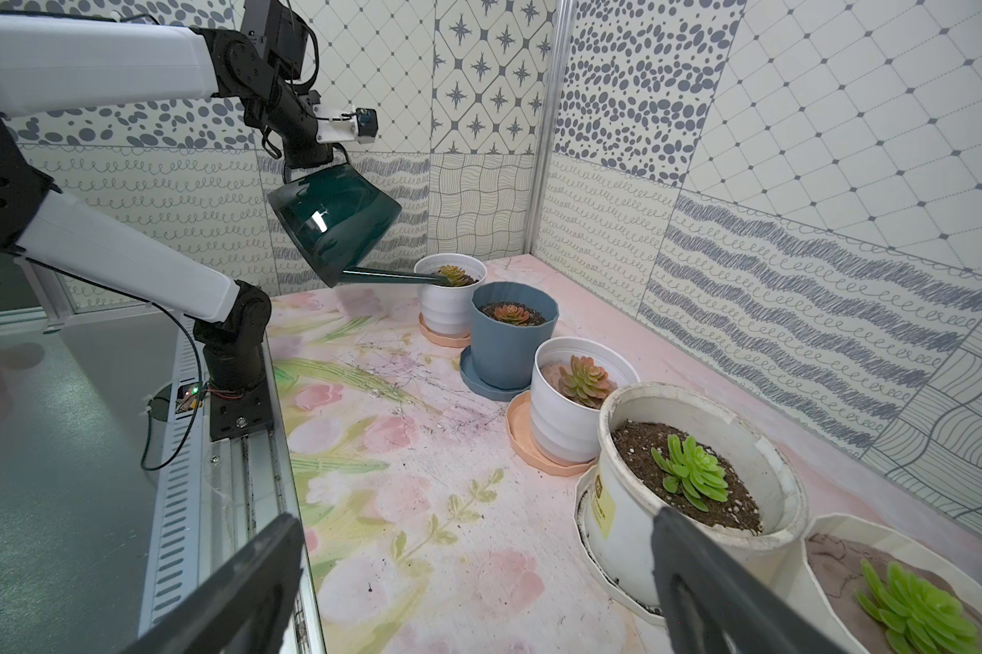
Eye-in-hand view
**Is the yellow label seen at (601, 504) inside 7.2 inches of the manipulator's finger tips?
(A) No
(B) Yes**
(A)

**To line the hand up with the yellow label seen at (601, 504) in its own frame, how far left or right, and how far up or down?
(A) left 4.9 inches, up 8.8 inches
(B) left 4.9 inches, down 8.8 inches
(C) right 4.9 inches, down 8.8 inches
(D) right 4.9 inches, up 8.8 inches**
(C)

